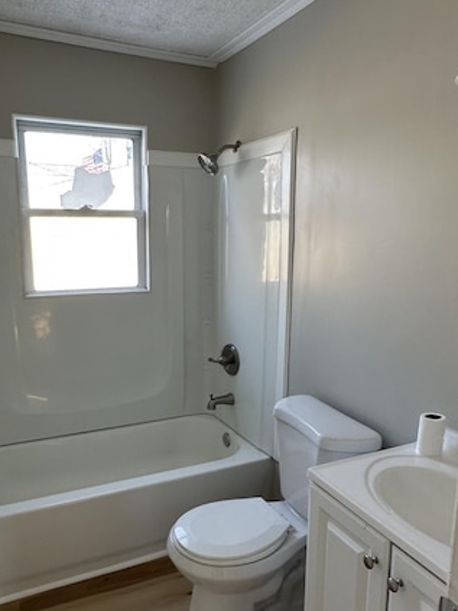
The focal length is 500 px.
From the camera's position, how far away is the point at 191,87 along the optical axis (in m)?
2.83

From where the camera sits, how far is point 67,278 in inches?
108

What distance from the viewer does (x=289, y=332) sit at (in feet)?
7.59

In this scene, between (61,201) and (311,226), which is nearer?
(311,226)

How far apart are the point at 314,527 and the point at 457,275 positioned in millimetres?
857

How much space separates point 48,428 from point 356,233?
1953 millimetres

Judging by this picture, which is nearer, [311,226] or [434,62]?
[434,62]

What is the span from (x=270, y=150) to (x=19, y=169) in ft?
4.19

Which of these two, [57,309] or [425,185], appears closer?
[425,185]

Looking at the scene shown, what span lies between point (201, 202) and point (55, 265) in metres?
0.90

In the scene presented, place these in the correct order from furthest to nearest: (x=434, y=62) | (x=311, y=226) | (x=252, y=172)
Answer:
(x=252, y=172), (x=311, y=226), (x=434, y=62)

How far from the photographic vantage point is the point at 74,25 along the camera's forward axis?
7.79 feet

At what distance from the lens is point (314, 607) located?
1.44 meters

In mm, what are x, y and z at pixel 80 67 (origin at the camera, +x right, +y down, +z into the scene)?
(-760, -1206, 2554)

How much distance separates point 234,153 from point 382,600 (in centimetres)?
212

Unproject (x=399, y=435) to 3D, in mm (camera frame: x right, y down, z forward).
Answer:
(593, 458, 1753)

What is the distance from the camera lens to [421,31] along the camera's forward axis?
1608 mm

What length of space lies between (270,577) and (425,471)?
0.69 metres

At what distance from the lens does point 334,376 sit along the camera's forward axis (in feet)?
6.71

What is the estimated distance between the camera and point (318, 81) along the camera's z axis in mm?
2057

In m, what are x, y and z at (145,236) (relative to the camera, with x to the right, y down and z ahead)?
(-0.49, -0.39, 2.86)

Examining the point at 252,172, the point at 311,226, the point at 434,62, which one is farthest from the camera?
the point at 252,172

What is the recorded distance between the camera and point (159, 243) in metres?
2.88
